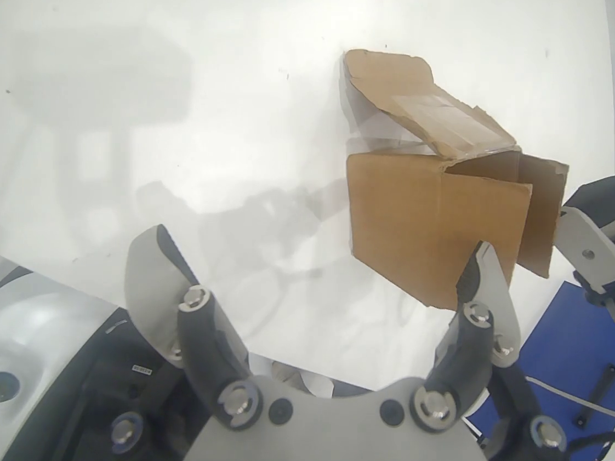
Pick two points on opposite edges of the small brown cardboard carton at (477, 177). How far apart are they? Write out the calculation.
True span: about 12.2 cm
Endpoints: (347, 180), (566, 176)
Apparent span = sqrt((566 - 347)^2 + (180 - 176)^2) = 219 px
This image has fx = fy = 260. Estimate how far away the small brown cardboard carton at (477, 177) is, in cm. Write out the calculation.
Depth = focal length * true span / apparent span = 260 * 12.2 / 219 = 14.5 cm
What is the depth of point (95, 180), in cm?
11.9
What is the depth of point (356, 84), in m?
0.16
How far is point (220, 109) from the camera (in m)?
0.14
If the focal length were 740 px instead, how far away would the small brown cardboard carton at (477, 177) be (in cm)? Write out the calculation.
Depth = focal length * true span / apparent span = 740 * 12.2 / 219 = 41.2 cm
